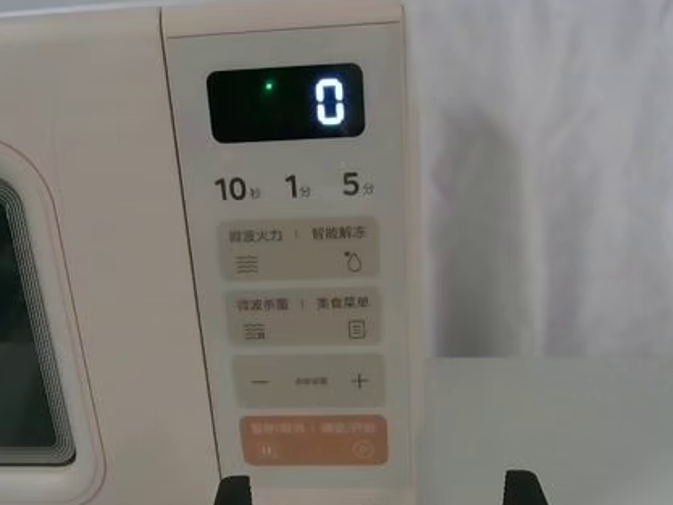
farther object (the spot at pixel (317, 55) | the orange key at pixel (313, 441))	the orange key at pixel (313, 441)
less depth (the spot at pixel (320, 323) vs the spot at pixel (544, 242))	the spot at pixel (320, 323)
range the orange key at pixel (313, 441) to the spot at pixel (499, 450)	17.9 cm
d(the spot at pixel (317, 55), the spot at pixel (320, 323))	9.5 cm
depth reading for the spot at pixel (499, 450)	38.5 cm
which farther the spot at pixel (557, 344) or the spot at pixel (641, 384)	the spot at pixel (557, 344)
